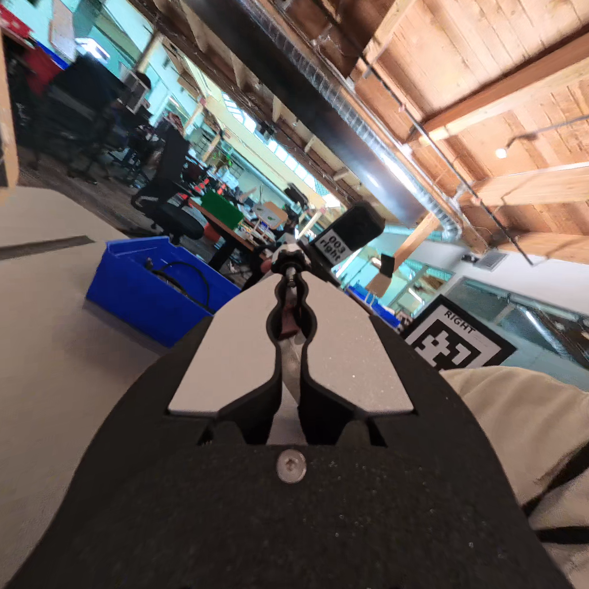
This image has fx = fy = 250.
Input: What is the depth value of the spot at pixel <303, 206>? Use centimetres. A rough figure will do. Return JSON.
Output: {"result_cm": 279}
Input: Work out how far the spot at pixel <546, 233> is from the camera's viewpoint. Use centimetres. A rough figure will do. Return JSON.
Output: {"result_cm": 379}
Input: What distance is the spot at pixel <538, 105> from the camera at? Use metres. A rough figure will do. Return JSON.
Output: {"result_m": 2.43}
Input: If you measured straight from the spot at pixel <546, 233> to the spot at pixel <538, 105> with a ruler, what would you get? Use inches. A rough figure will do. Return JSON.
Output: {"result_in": 87}
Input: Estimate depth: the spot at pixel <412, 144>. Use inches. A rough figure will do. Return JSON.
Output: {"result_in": 142}
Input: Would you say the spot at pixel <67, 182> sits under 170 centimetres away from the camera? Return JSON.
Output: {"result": false}
